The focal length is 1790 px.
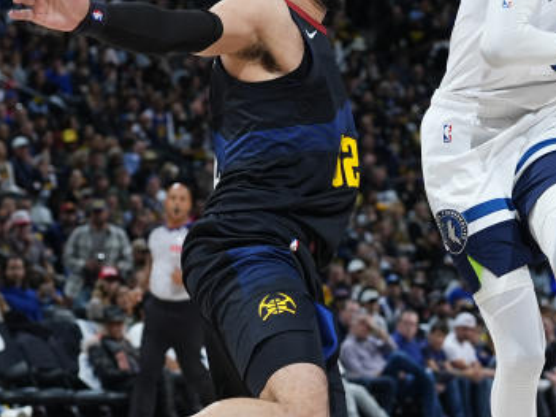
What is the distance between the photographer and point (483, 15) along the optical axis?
524 centimetres

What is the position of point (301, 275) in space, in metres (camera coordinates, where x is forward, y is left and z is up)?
(4.73, -0.06, -0.18)

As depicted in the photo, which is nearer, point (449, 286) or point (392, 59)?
point (449, 286)

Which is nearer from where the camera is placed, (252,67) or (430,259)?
(252,67)

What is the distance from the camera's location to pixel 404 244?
22732mm

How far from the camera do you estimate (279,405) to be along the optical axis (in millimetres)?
4364

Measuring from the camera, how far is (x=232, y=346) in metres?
4.59

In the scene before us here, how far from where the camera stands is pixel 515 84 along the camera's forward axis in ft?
17.2

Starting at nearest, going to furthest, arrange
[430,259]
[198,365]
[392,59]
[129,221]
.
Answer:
[198,365] < [129,221] < [430,259] < [392,59]

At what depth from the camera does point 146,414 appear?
41.3 ft

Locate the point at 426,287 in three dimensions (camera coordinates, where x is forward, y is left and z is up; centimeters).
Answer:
(2264, -188, -100)

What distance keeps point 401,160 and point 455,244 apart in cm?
2141

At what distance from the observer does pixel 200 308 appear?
15.9 ft

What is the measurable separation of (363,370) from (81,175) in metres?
4.20

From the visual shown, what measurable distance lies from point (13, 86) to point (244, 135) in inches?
716

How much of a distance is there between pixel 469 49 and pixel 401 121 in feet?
73.6

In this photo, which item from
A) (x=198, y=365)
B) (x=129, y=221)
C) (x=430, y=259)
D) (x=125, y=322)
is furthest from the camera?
(x=430, y=259)

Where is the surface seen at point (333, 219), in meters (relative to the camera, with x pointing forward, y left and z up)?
(4.85, -0.15, -0.03)

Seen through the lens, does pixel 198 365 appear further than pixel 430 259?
No

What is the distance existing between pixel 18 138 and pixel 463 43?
15.5 meters

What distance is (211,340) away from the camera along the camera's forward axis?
5.16 metres

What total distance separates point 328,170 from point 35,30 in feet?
67.6

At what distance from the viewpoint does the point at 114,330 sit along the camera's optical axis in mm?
15824
